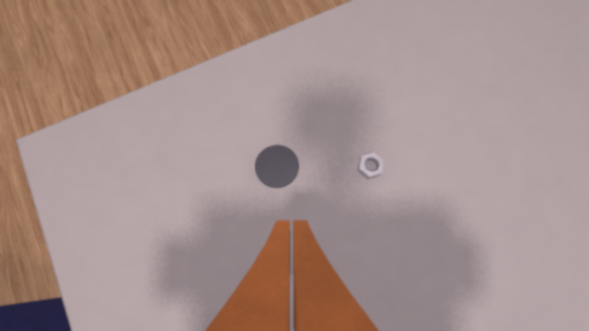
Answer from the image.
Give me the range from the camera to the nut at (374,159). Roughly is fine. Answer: approx. 20 centimeters
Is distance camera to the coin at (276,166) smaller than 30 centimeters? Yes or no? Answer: yes
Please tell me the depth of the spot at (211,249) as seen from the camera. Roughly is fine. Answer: approx. 20 centimeters
